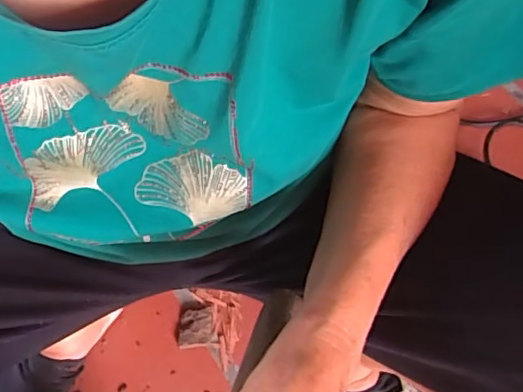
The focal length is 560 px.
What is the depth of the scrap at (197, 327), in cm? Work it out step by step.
Endpoints: (195, 306), (195, 347)
True span ≈ 4.7 cm
Span in pixels = 347 − 306 = 41 px
Depth = focal length × true span / span in pixels = 560 × 4.7 / 41 = 64.2 cm
